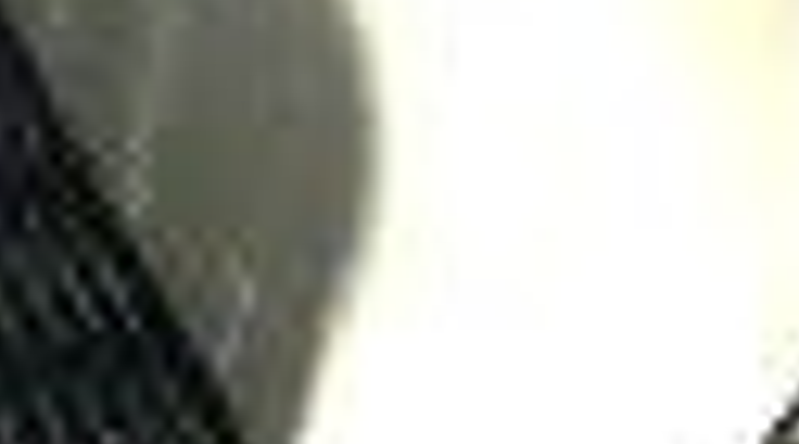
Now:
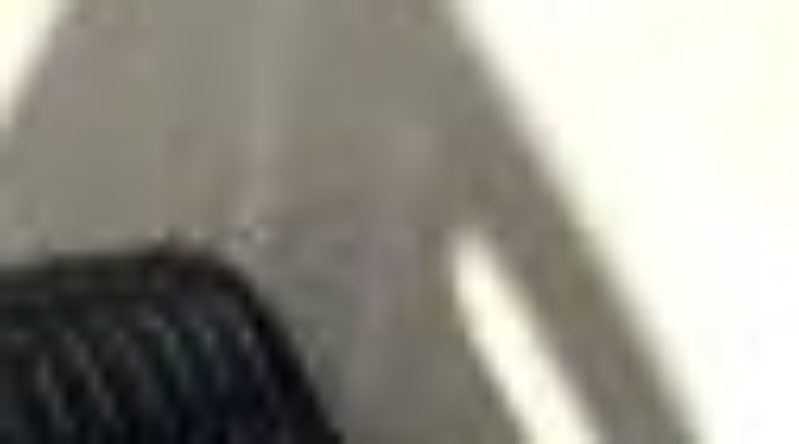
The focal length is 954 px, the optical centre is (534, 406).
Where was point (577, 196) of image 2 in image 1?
out of view
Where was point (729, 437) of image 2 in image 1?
out of view
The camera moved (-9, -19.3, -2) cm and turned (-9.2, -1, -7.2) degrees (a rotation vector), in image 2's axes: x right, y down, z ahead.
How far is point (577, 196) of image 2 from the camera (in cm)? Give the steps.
Match in image 1: out of view, so can't triangulate
Depth by eye ≈ 14.7 cm
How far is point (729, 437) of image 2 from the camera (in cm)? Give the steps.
Match in image 1: out of view, so can't triangulate
Depth by eye ≈ 14.5 cm
